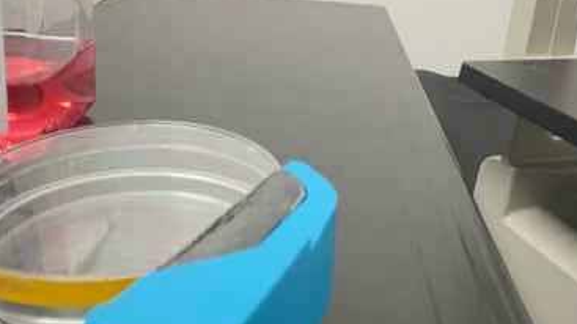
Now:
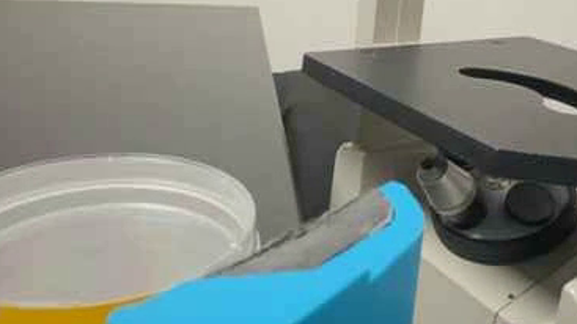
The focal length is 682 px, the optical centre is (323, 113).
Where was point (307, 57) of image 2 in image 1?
[466, 66]
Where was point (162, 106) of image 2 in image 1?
[319, 106]
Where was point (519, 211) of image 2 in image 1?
out of view
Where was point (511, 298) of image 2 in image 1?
out of view
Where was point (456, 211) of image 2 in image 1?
out of view
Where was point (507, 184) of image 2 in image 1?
out of view
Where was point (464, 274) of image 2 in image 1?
out of view
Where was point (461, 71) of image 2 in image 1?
out of view
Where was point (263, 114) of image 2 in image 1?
[421, 122]
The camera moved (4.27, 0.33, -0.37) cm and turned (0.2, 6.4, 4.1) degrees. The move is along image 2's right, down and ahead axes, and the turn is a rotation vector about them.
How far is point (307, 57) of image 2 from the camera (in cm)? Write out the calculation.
Match in image 1: (466, 66)
Lens distortion: small
With the camera's turn undone = (466, 66) rotated by (-0.2, -6.4, -4.1) degrees = (384, 62)
Parallax in x = 384 - 307 = 77 px
Pixels from centre = 384 - 323 = 61 px
Depth = (focal length * move right - pixels from centre * move ahead) / parallax = (682 * 4.27 - 61 * (-0.37)) / 77 = (2912.14 - (-22.57)) / 77 = 2934.71 / 77 = 38.1 cm
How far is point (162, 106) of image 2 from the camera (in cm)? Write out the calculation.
Match in image 1: (319, 106)
Lens distortion: small
With the camera's turn undone = (319, 106) rotated by (-0.2, -6.4, -4.1) degrees = (242, 111)
Parallax in x = 242 - 162 = 80 px
Pixels from centre = 242 - 323 = -81 px
Depth = (focal length * move right - pixels from centre * move ahead) / parallax = (682 * 4.27 - (-81) * (-0.37)) / 80 = (2912.14 - 29.97) / 80 = 2882.17 / 80 = 36.0 cm
